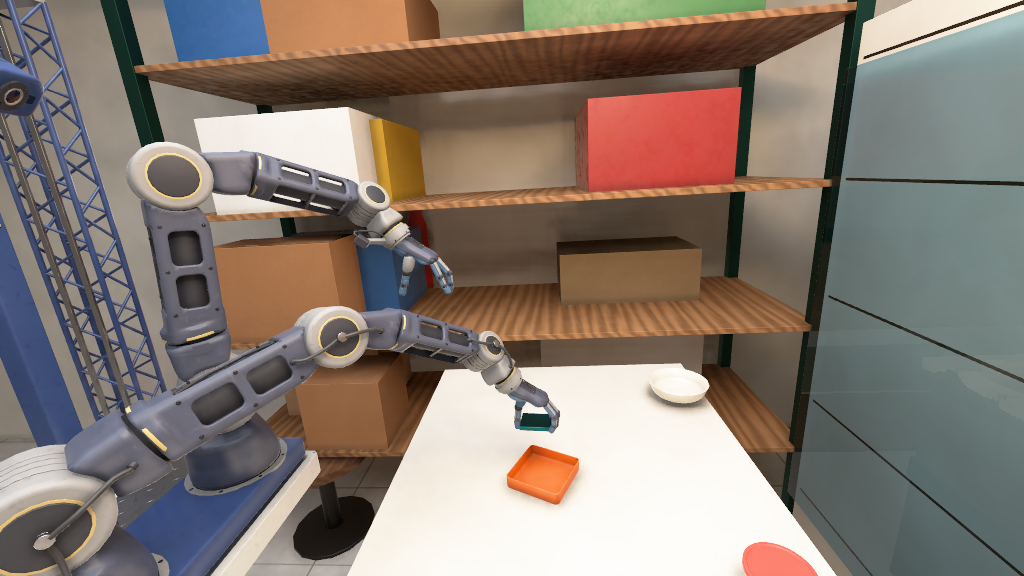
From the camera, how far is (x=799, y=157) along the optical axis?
2083 millimetres

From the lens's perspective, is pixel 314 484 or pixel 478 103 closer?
pixel 314 484

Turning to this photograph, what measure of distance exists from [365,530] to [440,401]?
3.464 feet

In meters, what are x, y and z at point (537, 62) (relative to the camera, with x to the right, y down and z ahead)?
(0.096, -0.851, 1.576)

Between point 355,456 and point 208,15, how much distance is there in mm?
1728

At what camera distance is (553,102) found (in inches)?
82.15

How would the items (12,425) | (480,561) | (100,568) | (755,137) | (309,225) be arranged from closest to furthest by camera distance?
1. (100,568)
2. (480,561)
3. (755,137)
4. (309,225)
5. (12,425)

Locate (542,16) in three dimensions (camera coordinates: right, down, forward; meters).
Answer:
(0.094, -0.837, 1.287)

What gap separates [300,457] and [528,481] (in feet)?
1.597

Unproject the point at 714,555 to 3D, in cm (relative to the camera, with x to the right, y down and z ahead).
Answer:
(36.5, 48.2, 75.3)

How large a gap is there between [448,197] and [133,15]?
6.393 ft

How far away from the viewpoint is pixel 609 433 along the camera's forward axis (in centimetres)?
111.5

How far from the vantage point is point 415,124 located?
215.6 centimetres

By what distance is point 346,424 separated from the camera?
173.1 centimetres

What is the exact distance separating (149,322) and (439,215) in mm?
1952

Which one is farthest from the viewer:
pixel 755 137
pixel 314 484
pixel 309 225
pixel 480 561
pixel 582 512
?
pixel 309 225

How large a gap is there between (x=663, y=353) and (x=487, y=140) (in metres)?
1.370

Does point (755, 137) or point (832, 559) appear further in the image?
point (755, 137)

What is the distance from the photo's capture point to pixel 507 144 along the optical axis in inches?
84.81

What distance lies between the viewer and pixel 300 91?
1.811 metres

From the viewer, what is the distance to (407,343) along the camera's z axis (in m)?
0.756

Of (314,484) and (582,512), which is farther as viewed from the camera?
(314,484)

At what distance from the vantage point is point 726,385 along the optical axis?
2.078 metres
